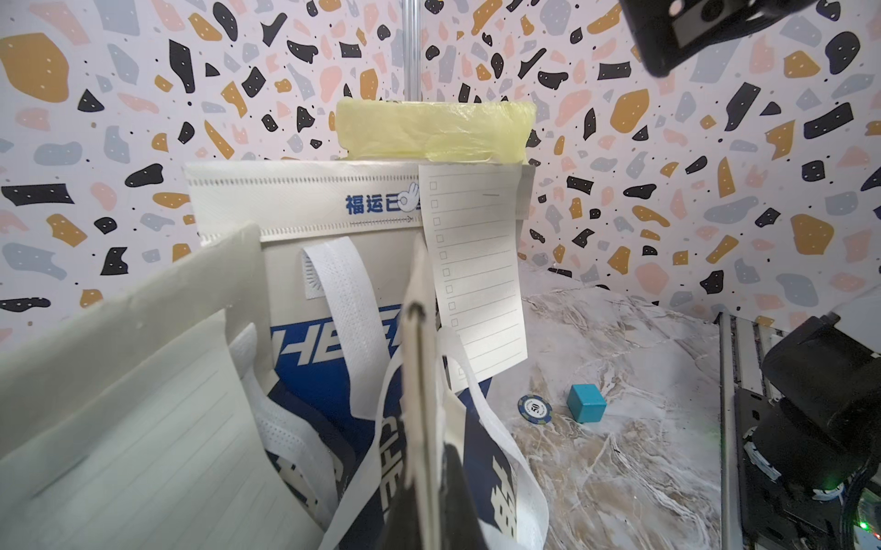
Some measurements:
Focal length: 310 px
Q1. From the camera's perspective, does the hand sit right or left of the lined slip located at (469, 193)?
A1. left

Q2. Measured directly from the gripper's fingertips, is the poker chip located at (533, 407) more than 10 cm away? Reply YES or NO.
A2. YES

Q3. The lined slip located at (469, 193) is fixed. To meet it, should the poker chip located at (533, 407) go farther from the camera or closer to the camera? Reply with one of those two words.
A3. closer

Q4. which side of the image does the blue cube located at (585, 402) need to move toward to line up with the gripper?
A4. left

Q5. hey, quick one: if someone slid the lined slip located at (469, 193) over to the blue cube located at (585, 402), would it be getting closer to the camera or farther from it?
A5. farther

Q6. Say whether the lined slip located at (469, 193) appears up or down from the blue cube located at (585, 402) in the image.
A6. up

